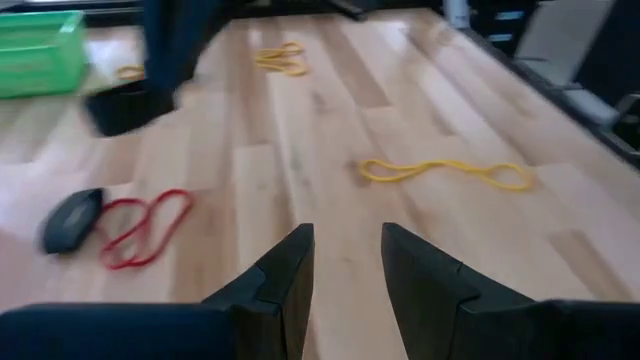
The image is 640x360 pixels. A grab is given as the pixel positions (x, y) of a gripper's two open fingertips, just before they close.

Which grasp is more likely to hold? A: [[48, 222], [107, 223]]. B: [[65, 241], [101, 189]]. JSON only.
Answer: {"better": "A", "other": "finger_hits_object"}

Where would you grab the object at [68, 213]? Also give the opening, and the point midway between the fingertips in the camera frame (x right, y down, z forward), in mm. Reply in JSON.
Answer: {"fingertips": [[50, 276], [106, 182]], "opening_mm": 86, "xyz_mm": [-179, 31, 239]}

